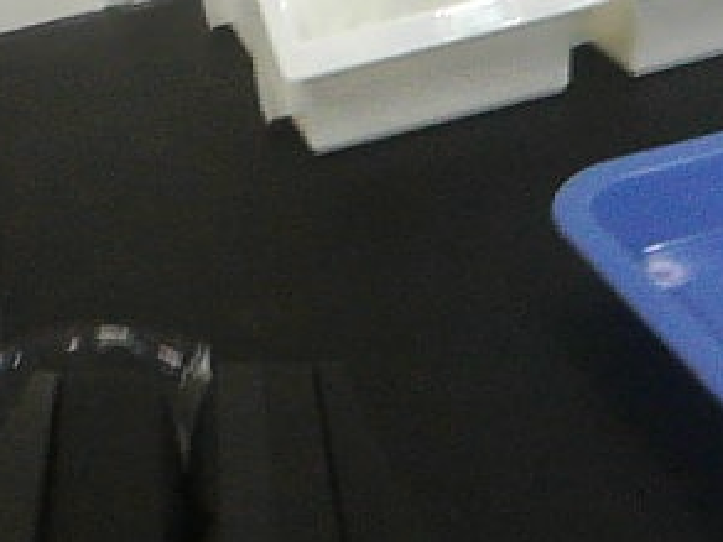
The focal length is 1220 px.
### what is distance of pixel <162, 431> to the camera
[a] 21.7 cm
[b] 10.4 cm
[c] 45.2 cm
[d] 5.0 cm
[b] 10.4 cm

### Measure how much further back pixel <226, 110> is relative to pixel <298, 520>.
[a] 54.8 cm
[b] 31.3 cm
[a] 54.8 cm

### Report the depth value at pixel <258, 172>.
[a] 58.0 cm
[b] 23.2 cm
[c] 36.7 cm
[a] 58.0 cm

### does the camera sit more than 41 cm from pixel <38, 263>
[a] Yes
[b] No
[a] Yes

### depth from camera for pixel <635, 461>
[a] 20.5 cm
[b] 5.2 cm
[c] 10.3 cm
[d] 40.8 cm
[d] 40.8 cm

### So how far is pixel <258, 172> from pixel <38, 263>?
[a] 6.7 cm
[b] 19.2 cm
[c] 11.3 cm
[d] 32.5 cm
[c] 11.3 cm

